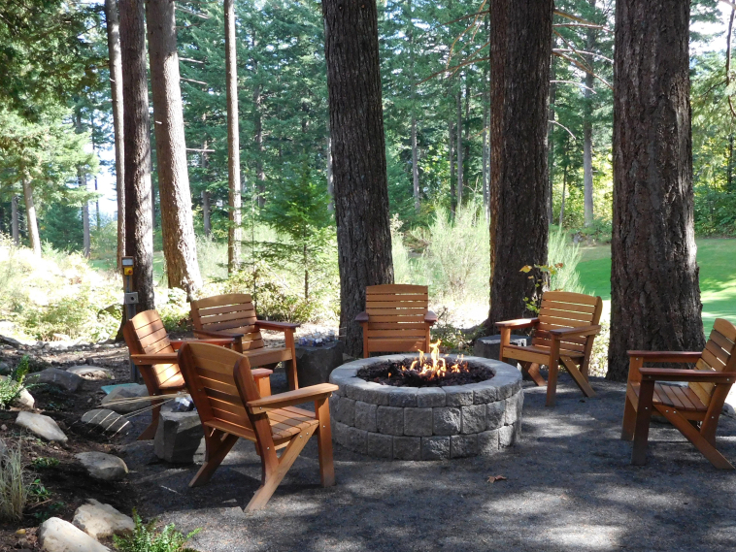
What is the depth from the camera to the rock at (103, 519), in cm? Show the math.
Edge pixels: (82, 504), (128, 532)
Real size parallel to the image plane ≈ 26.5 cm
Size in the image = sqrt((128 - 82)^2 + (532 - 504)^2) = 54 px
Focal length ≈ 620 px
Distance from the camera = focal length * real size / size in the image = 620 * 26.5 / 54 = 304.3 cm
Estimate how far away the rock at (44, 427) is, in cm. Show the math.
Edge pixels: (17, 416), (67, 438)
Real size parallel to the image plane ≈ 37.8 cm
Size in the image = sqrt((67 - 17)^2 + (438 - 416)^2) = 55 px
Distance from the camera = focal length * real size / size in the image = 620 * 37.8 / 55 = 426.1 cm
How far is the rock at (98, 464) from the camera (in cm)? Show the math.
Edge pixels: (75, 459), (127, 467)
Real size parallel to the image plane ≈ 33.1 cm
Size in the image = sqrt((127 - 75)^2 + (467 - 459)^2) = 53 px
Distance from the camera = focal length * real size / size in the image = 620 * 33.1 / 53 = 387.2 cm
